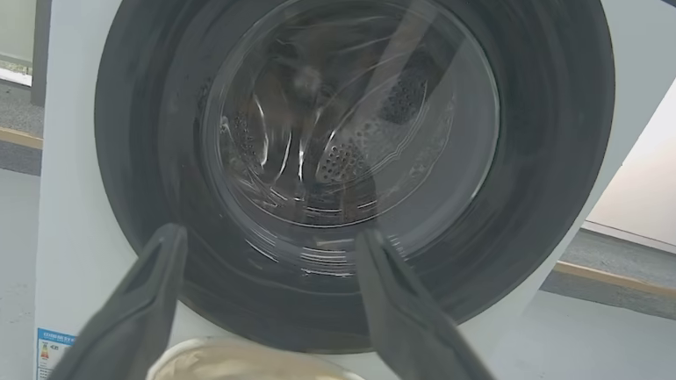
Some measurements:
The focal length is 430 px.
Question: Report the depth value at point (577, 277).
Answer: 1427 mm.

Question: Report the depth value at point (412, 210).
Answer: 524 mm.

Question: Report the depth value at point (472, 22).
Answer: 413 mm.

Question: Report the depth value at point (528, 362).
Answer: 1077 mm.

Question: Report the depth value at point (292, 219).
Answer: 521 mm.

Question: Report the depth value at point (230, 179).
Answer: 470 mm.

